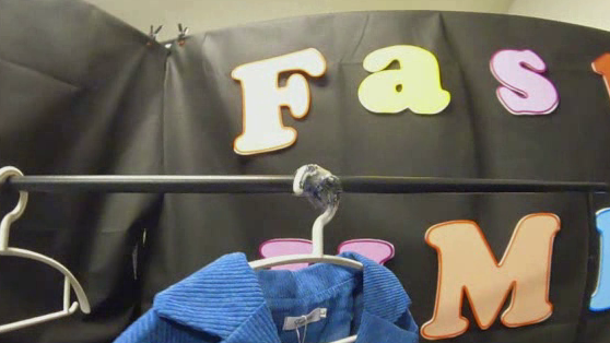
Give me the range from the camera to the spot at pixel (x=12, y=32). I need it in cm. about 51.4 cm
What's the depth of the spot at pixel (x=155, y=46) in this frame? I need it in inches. about 40.4 in
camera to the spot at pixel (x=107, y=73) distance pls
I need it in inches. about 32.0 in
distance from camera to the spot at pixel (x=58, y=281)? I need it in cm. about 59.6 cm
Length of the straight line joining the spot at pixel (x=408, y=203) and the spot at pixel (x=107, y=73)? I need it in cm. about 85.1 cm
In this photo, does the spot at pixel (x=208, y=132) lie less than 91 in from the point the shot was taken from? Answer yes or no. yes
